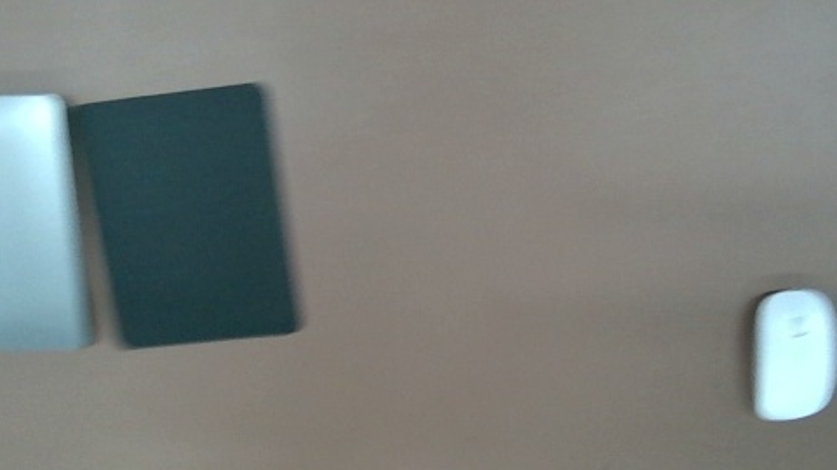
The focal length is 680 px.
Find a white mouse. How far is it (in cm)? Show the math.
Position in the image: (794, 319)
Edges: (796, 289), (796, 418)
Apparent size = 418 − 289 = 129 px
Actual size ≈ 11.1 cm
Depth = focal length × actual size / apparent size = 680 × 11.1 / 129 = 58.5 cm
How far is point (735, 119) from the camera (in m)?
0.534
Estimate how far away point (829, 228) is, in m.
0.550
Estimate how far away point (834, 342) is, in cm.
56.5
